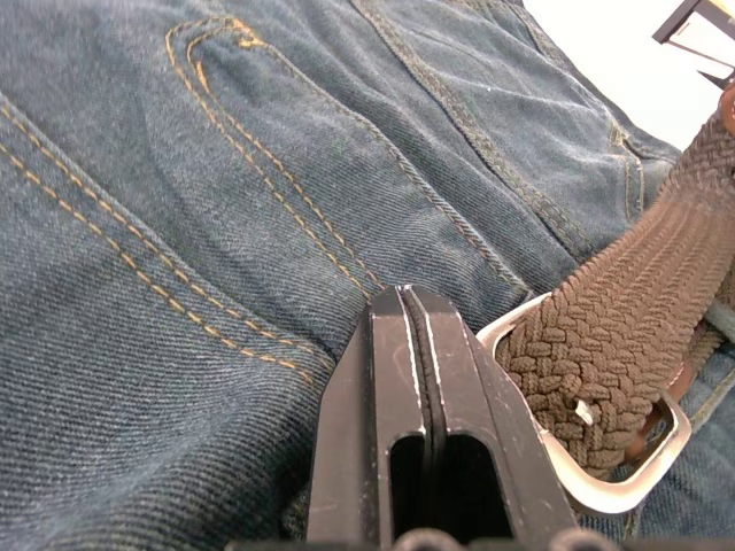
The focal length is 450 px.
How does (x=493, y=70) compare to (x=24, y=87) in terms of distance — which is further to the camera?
(x=493, y=70)

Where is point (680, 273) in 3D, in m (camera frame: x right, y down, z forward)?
(0.080, 0.000, 0.116)

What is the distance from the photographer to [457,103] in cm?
18.3

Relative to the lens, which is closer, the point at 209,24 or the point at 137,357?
the point at 137,357

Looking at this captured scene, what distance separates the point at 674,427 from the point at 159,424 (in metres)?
0.094

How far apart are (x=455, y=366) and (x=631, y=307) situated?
58mm

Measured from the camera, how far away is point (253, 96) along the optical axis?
0.122 meters

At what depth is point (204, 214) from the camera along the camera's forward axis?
0.094 metres

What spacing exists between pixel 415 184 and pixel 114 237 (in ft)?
0.249

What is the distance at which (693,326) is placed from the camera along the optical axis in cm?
10.1

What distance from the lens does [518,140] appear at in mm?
191

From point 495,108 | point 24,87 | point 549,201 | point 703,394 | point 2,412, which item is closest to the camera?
point 2,412

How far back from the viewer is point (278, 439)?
2.78 inches

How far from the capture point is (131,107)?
0.103 m

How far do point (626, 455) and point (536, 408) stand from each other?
0.017 m

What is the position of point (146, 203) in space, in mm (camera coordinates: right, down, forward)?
(-45, -14, 91)

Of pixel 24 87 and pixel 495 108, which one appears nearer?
pixel 24 87

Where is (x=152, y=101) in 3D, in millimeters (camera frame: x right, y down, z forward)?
(-51, -41, 106)

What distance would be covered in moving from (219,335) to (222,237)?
0.069ft

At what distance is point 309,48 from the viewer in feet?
0.494

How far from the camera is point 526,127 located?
0.203 metres

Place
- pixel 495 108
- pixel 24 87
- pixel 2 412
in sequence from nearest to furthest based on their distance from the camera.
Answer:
1. pixel 2 412
2. pixel 24 87
3. pixel 495 108

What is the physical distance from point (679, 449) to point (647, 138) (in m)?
0.223
